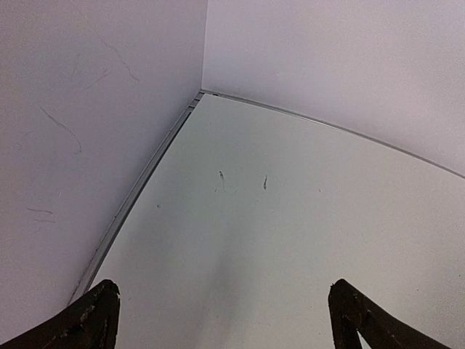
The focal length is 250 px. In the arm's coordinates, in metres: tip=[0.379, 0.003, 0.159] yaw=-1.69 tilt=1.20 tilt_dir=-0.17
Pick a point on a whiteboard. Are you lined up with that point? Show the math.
Whiteboard: pixel (265, 205)
Spot straight below the gripper: (205, 332)
Offset right in the picture ≈ 0.072 m
Offset up in the picture ≈ 0.161 m
Picture right, in the arm's axes = (cos(yaw), sin(yaw)) = (cos(-1.69), sin(-1.69)) = (-0.119, -0.993)
Picture up, in the arm's axes = (-sin(yaw), cos(yaw)) = (0.993, -0.119)
Move = offset right · picture right + offset up · picture up = 0.072 · (-0.119, -0.993) + 0.161 · (0.993, -0.119) = (0.151, -0.091) m
Goal = tip + move = (0.379, 0.003) + (0.151, -0.091) = (0.530, -0.088) m
Length of the move = √(0.151² + (-0.091)²) = 0.176 m
Lined up (within 0.02 m)? 0.176 ≥ 0.02, so no
